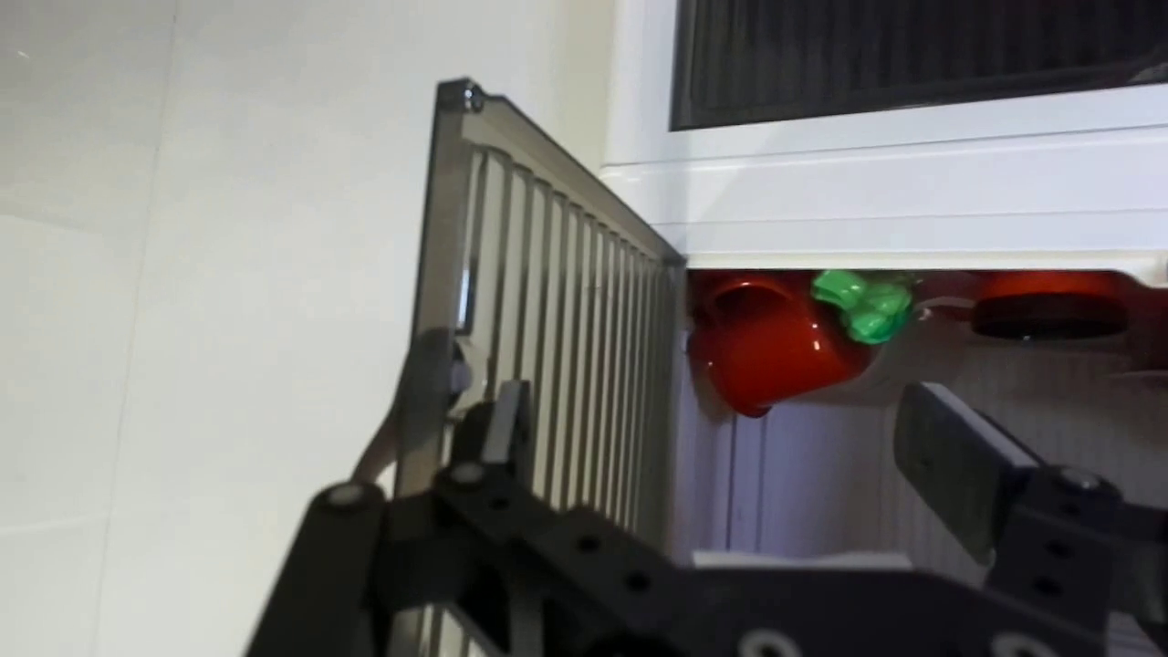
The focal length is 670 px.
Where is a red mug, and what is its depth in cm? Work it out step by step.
Pixel: (776, 350)
Endpoints: (716, 393), (815, 300)
Span in pixels = √((815 - 716)² + (393 - 300)²) = 136 px
Physical span ≈ 9.4 cm
Distance from the camera = focal length · physical span / span in pixels = 670 · 9.4 / 136 = 46.3 cm
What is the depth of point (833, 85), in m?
0.30
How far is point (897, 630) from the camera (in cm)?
8.6
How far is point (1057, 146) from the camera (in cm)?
26.1
